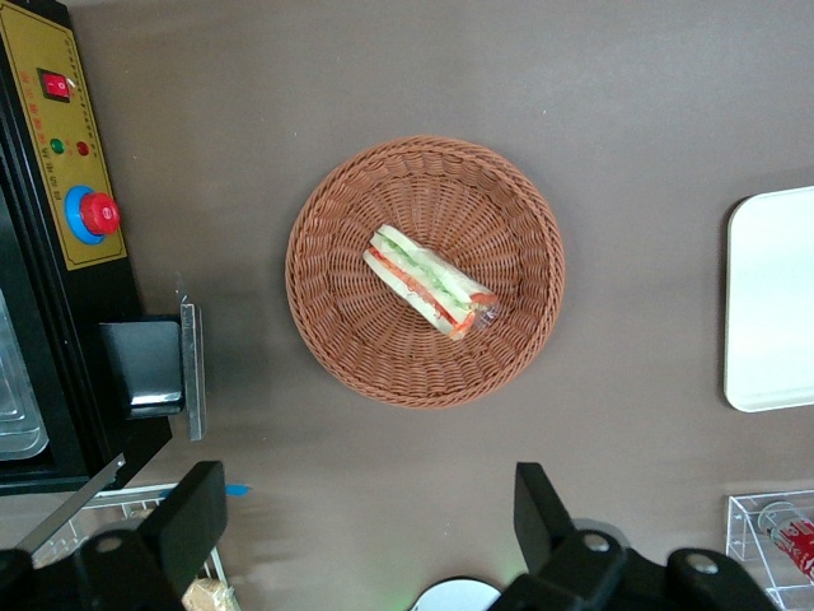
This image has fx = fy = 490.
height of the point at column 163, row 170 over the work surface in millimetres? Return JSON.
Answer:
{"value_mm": 0}
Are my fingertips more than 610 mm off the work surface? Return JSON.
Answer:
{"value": false}
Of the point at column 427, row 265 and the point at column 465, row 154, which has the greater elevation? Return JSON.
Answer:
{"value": "point at column 427, row 265"}
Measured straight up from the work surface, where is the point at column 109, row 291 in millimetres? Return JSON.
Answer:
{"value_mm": 63}
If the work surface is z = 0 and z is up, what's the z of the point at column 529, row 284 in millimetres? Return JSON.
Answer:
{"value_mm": 28}
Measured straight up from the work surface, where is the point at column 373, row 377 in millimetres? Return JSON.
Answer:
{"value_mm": 42}
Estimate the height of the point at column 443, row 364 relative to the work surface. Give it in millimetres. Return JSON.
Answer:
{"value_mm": 20}
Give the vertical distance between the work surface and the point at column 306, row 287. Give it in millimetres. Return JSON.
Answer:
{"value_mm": 43}
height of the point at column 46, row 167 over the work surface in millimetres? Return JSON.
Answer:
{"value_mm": 112}
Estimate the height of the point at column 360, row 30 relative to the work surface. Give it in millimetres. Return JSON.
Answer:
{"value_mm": 0}
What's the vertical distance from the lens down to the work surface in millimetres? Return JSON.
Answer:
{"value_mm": 563}
